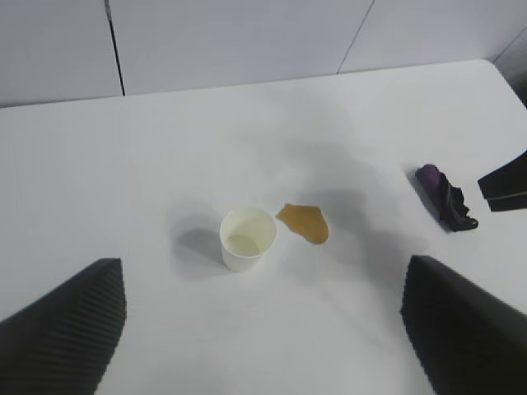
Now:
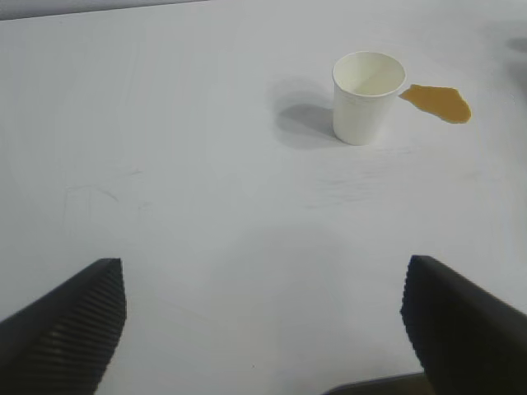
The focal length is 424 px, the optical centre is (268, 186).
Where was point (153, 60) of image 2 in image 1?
[47, 181]
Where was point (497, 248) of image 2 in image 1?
[342, 364]
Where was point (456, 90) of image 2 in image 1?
[319, 209]
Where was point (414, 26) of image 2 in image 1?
[288, 138]
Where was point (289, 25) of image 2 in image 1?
[180, 136]
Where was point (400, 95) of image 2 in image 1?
[276, 216]
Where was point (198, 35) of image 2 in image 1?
[91, 148]
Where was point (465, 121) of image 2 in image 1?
[324, 241]
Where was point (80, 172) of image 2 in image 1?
out of view
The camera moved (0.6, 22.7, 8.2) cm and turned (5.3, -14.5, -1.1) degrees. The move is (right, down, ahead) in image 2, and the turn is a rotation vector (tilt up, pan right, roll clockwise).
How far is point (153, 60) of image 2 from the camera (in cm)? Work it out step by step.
Same point in image 1: (47, 181)
Lens distortion: small
Without the rotation = (47, 181) rotated by (-5.3, 14.5, 1.1) degrees = (169, 216)
Disparity in y = 216 - 60 = 156 px
Pixels from centre = 216 - 186 = 30 px
Depth = (focal length · move down - pixels from centre · move ahead) / disparity = (424 · 22.7 - 30 · 8.2) / 156 = (9624.8 - 246) / 156 = 9378.8 / 156 = 60.1 cm
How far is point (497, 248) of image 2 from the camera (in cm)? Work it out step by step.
Same point in image 1: (342, 364)
Lens distortion: small
Without the rotation = (342, 364) rotated by (-5.3, 14.5, 1.1) degrees = (463, 432)
Disparity in y = 432 - 248 = 184 px
Pixels from centre = 432 - 186 = 246 px
Depth = (focal length · move down - pixels from centre · move ahead) / disparity = (424 · 22.7 - 246 · 8.2) / 184 = (9624.8 - 2017.2) / 184 = 7607.6 / 184 = 41.3 cm
